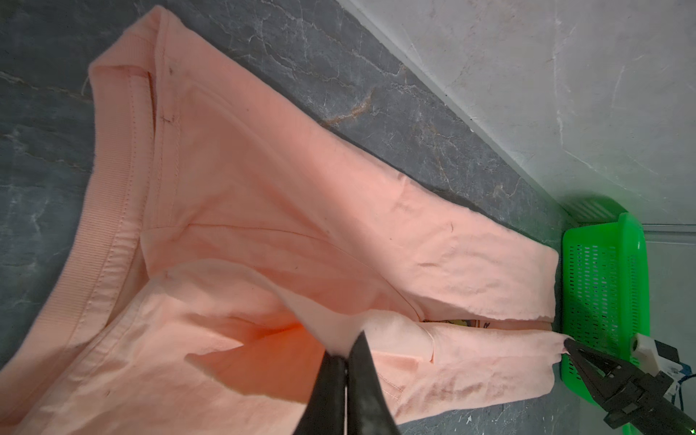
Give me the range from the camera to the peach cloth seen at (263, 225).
approximately 17.2 centimeters

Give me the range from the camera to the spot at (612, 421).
approximately 35.2 centimeters

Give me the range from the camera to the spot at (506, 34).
approximately 24.5 centimeters

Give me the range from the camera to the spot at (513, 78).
approximately 29.1 centimeters

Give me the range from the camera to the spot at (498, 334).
approximately 33.3 centimeters

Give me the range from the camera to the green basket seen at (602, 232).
approximately 47.2 centimeters

